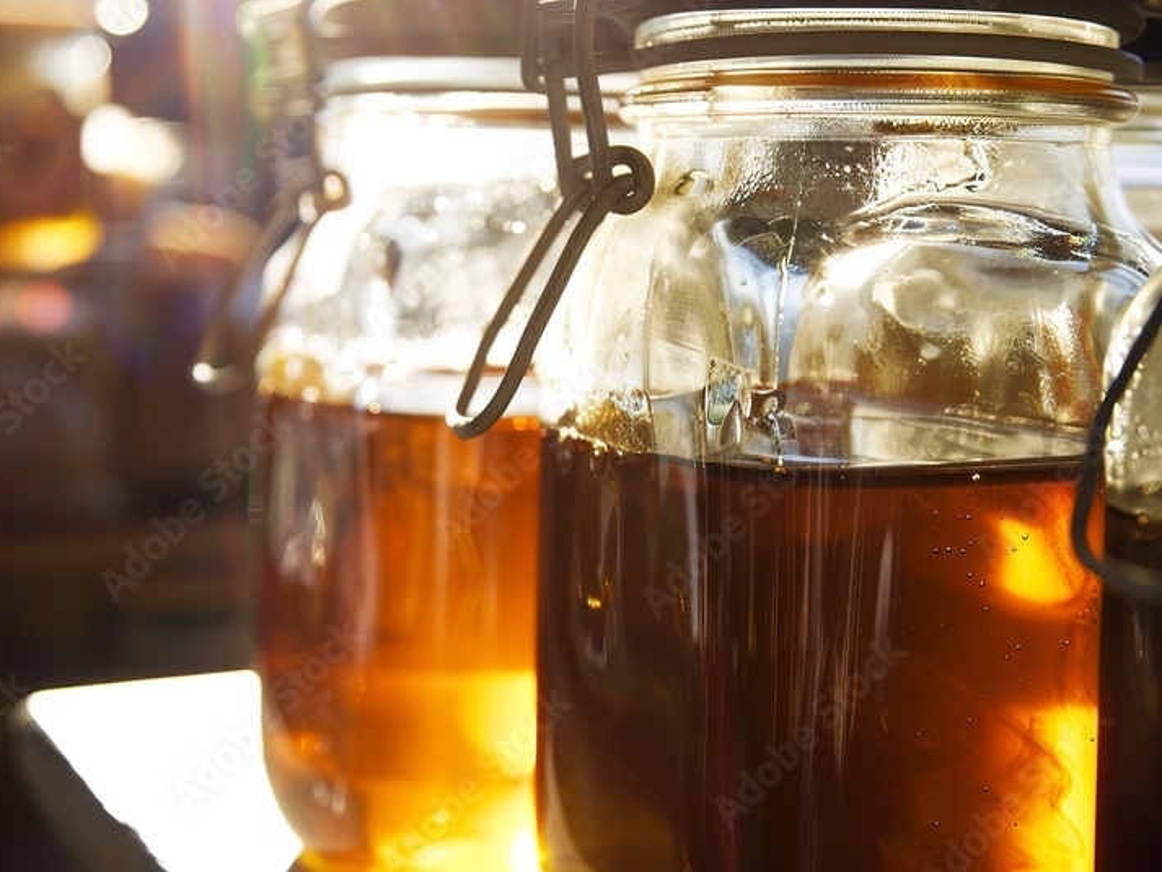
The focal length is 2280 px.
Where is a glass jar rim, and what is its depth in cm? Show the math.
Pixel: (867, 23)
Opposite edges: (639, 26), (1115, 30)
Span in pixels = √((1115 - 639)² + (30 - 26)²) = 476 px
Actual span ≈ 8.4 cm
Distance = focal length · actual span / span in pixels = 2280 · 8.4 / 476 = 40.2 cm
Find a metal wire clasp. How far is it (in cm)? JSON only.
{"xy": [289, 194], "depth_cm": 48.7}
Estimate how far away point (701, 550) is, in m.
0.41
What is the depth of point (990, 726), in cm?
39.6
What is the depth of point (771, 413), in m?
0.40
